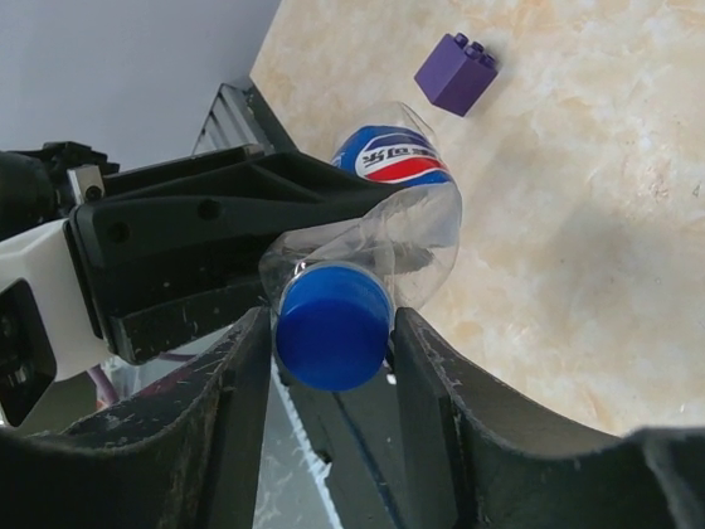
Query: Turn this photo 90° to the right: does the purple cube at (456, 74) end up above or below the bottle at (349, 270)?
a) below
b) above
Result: a)
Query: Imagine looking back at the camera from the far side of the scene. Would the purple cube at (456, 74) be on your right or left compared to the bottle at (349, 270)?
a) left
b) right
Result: a)
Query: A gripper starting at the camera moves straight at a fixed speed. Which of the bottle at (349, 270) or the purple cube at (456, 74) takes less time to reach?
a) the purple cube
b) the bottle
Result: b)
